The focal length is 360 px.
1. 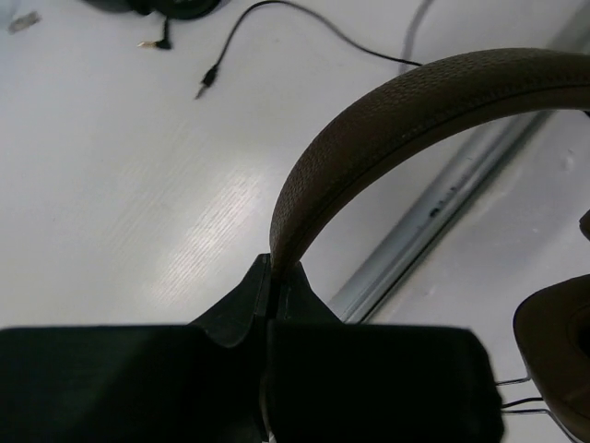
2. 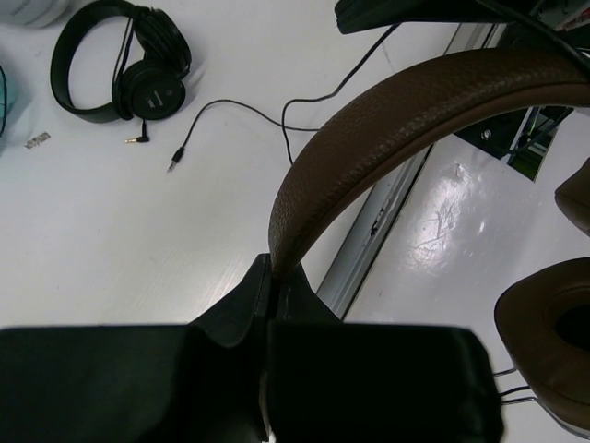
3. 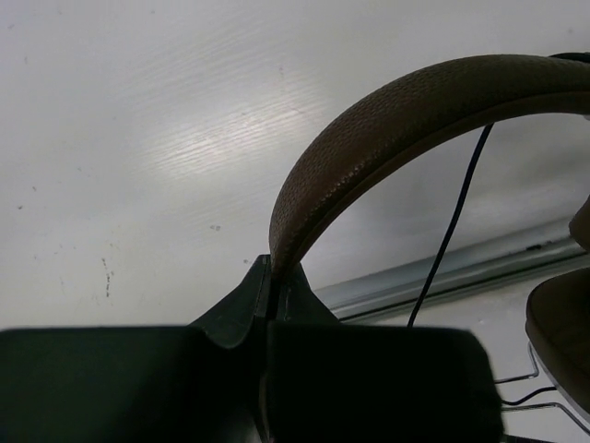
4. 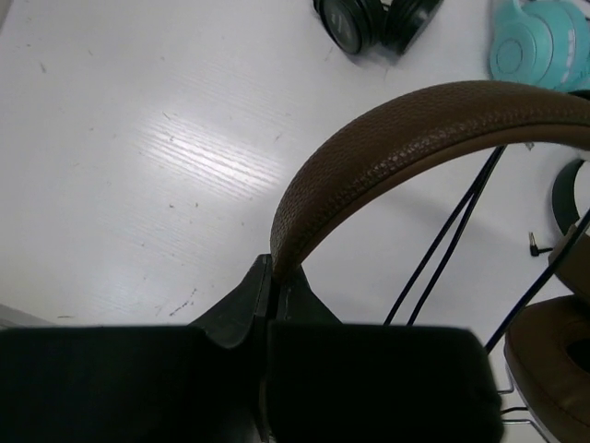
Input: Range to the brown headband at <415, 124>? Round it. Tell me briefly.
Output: I'd say 10 centimeters.
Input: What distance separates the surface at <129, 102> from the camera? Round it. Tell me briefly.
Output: It's roughly 36 centimeters from the lens.
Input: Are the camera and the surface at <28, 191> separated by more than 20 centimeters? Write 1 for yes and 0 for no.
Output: 1
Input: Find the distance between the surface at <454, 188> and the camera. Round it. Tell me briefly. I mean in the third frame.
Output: Somewhere near 29 centimeters.
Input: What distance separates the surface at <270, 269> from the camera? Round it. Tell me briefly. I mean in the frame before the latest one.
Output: It's about 12 centimeters away.
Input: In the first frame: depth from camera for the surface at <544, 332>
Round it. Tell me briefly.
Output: Maybe 17 centimeters.
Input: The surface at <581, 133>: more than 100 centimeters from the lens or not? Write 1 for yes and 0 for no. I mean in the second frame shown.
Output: 0
